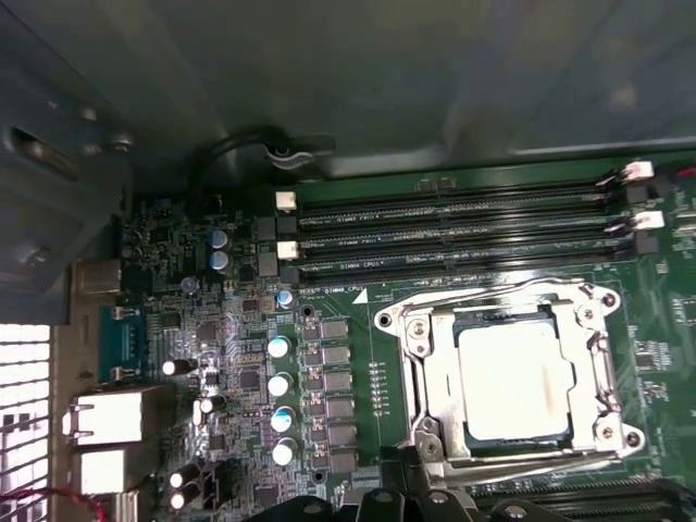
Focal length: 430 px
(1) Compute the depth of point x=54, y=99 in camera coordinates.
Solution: 11.2 cm.
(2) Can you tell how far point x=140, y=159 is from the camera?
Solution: 15.7 cm.
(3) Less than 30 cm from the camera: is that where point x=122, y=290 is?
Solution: Yes.
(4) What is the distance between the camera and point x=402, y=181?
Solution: 18.9 cm.
